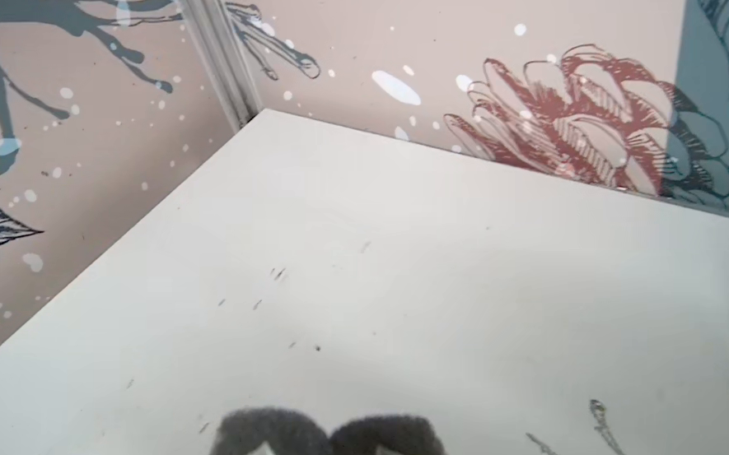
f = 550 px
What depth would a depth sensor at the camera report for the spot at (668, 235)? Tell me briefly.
Its depth is about 47.2 cm.
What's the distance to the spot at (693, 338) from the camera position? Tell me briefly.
Its depth is about 40.7 cm.
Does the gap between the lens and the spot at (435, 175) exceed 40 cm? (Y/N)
Y
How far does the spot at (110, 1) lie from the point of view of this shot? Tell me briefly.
Depth: 63.8 cm.
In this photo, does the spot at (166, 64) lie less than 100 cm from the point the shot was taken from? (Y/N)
Y
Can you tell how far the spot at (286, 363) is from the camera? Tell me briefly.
47.2 cm from the camera.
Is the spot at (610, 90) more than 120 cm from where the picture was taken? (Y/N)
N
